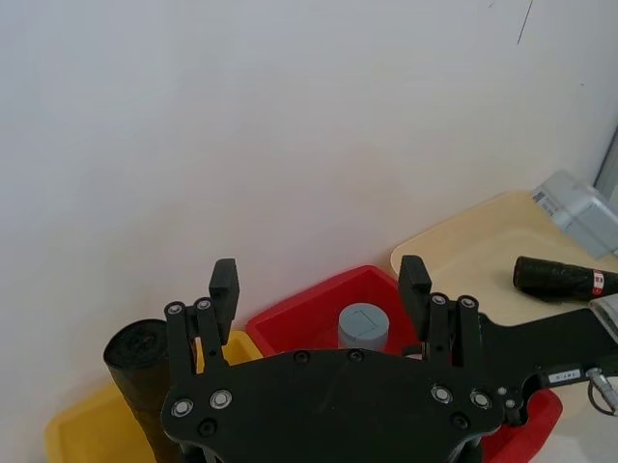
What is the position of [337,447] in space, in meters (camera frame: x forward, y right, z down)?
(0.093, 0.007, 0.054)

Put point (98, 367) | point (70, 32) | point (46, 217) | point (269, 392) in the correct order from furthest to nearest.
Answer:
point (98, 367)
point (46, 217)
point (70, 32)
point (269, 392)

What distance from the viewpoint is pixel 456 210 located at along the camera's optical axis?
1.792 feet

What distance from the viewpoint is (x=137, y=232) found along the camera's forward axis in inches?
12.08

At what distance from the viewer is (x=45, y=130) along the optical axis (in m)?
0.246

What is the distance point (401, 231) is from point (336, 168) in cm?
15.3

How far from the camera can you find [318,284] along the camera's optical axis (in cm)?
44.9

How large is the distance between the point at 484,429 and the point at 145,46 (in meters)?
0.283

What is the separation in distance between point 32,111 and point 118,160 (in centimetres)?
5.8

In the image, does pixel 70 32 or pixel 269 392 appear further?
pixel 70 32

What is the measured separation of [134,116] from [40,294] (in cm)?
15.3

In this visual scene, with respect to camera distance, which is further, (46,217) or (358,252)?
(358,252)

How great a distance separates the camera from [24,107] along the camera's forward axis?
23.5 cm

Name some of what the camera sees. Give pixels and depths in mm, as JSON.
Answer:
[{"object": "garbage bag", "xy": [560, 280], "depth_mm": 474}, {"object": "beige tray", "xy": [463, 242], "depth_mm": 561}]

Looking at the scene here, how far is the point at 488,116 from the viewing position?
0.495 m

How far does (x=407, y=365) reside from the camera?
11.2cm

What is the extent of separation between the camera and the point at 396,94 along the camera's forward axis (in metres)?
0.394

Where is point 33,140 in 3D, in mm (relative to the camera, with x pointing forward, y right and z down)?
(244, -180, -55)
